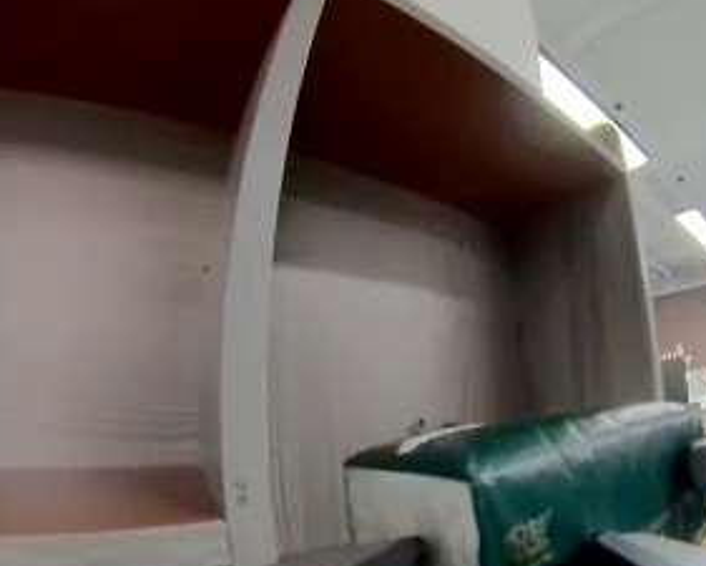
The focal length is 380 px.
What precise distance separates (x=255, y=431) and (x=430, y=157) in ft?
0.771

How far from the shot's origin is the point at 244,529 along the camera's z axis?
0.279 feet

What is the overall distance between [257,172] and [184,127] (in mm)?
178

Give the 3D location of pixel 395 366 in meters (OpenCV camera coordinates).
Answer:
(0.028, 0.058, 0.267)

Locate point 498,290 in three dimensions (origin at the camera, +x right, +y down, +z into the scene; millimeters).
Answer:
(131, 4, 332)

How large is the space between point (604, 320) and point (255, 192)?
255mm

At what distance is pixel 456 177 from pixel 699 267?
4.818 metres

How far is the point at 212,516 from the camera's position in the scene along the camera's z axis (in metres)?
0.088

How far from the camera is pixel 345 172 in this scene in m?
0.300

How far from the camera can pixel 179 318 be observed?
0.736 ft

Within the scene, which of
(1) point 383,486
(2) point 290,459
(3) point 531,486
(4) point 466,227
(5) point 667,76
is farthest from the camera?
(5) point 667,76

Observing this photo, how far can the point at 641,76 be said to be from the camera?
1.696m

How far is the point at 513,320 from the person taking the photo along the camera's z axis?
1.081ft

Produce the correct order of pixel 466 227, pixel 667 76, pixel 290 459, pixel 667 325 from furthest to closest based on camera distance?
pixel 667 325 → pixel 667 76 → pixel 466 227 → pixel 290 459

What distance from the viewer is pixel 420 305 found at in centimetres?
29.2

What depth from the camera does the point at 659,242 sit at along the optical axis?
3260mm

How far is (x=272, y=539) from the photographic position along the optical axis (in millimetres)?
86

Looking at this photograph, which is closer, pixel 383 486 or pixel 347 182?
pixel 383 486

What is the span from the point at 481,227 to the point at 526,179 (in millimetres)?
75

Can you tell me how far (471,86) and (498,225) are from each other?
176mm

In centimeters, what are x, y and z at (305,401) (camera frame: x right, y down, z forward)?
(-3.2, 7.1, 23.5)

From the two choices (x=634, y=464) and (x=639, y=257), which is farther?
(x=639, y=257)

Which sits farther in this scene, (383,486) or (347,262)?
(347,262)
